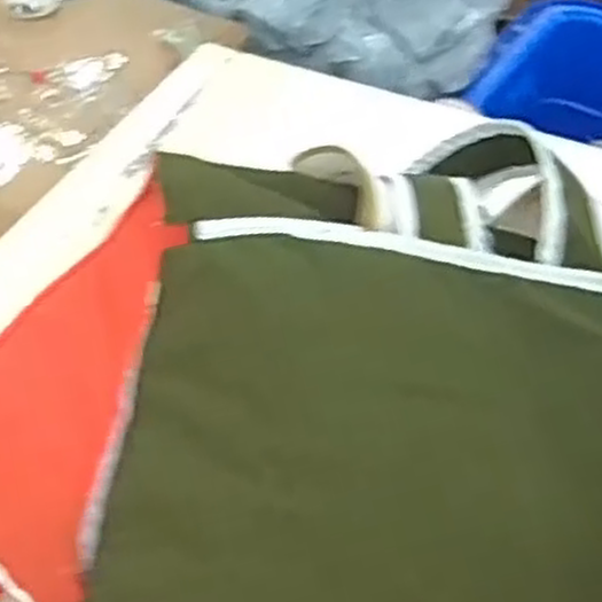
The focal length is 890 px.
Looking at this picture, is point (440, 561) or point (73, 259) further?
point (73, 259)

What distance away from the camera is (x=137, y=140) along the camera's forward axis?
2.252 feet

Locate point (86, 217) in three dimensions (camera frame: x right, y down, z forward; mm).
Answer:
(-147, -57, 602)

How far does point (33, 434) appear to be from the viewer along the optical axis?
0.470m

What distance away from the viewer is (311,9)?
36.28 inches

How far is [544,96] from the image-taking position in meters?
1.283

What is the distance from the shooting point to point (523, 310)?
502 mm

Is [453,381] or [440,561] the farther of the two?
[453,381]

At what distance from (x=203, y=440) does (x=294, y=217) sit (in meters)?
0.173

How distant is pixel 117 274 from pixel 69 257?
1.50 inches

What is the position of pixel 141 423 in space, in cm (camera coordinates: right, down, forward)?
(-8.1, 6.2, 45.4)

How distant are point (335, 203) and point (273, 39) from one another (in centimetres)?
43.3

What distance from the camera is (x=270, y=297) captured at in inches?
19.83

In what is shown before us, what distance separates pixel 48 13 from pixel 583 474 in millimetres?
697

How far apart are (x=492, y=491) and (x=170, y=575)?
15.8 cm

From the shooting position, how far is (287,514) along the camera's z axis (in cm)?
43.3

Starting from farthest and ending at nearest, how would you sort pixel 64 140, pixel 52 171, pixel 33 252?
pixel 64 140
pixel 52 171
pixel 33 252

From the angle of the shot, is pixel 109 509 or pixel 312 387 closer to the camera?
pixel 109 509

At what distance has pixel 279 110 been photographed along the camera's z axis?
731 millimetres

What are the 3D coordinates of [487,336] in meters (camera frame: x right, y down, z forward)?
(0.100, 0.018, 0.484)

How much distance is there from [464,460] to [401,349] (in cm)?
6.9

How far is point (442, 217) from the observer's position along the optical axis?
22.23 inches

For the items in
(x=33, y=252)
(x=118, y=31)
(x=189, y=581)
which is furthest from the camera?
(x=118, y=31)
